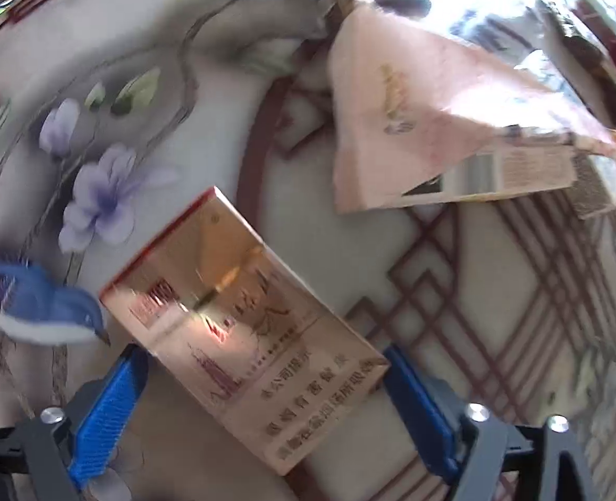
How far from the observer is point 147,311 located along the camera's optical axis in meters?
0.091

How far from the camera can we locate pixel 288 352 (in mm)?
98

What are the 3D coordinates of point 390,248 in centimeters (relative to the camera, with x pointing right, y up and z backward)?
(3.5, 0.1, -13.6)

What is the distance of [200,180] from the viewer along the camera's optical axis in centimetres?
12.4

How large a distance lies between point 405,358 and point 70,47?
23.1cm

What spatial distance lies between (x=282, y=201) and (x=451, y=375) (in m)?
0.109

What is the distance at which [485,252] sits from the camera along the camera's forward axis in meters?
0.147

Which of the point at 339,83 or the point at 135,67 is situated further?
the point at 135,67

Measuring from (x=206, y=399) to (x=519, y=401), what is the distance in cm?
16.5

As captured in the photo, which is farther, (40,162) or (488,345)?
(488,345)

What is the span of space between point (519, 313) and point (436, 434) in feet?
0.366

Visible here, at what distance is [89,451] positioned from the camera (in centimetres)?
5.6

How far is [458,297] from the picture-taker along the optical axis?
0.456ft

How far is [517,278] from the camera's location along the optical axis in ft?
0.491

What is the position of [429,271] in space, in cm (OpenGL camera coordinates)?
(5.5, -0.9, -13.8)

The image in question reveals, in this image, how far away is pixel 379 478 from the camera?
11.7cm

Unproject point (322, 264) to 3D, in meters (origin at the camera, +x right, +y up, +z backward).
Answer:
(0.006, -0.006, -0.128)

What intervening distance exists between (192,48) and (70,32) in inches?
3.60

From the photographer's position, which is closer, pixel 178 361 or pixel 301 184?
pixel 178 361

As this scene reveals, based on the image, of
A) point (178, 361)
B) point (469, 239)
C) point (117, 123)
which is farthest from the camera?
point (469, 239)

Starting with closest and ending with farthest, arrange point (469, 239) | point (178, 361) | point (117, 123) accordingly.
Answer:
1. point (178, 361)
2. point (117, 123)
3. point (469, 239)

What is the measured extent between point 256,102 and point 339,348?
0.110 m

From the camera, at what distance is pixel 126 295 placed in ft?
0.295
